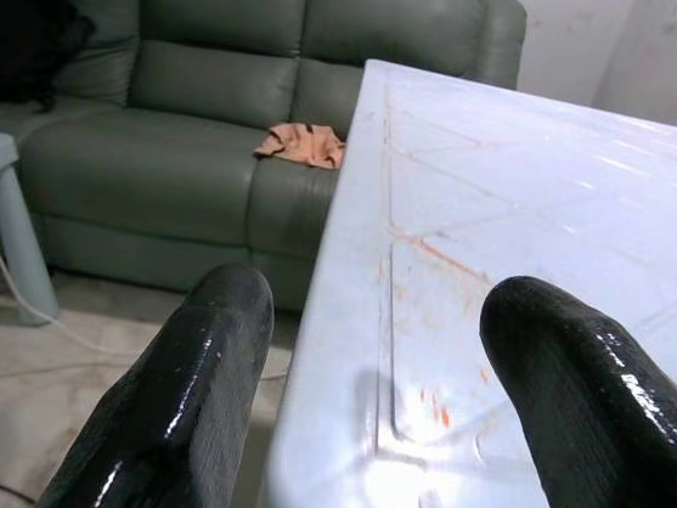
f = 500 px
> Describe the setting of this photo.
It is an indoor room that looks like a living area, with a white table near a sofa.
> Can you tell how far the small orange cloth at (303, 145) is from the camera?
120.0cm.
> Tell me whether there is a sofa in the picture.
Yes, there is.
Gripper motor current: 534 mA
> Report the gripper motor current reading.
534 mA
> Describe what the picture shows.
Two black gripper fingers reach over a stained white tabletop, with a grey-green sofa holding an orange cloth in the background.
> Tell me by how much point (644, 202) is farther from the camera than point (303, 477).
28.2cm.
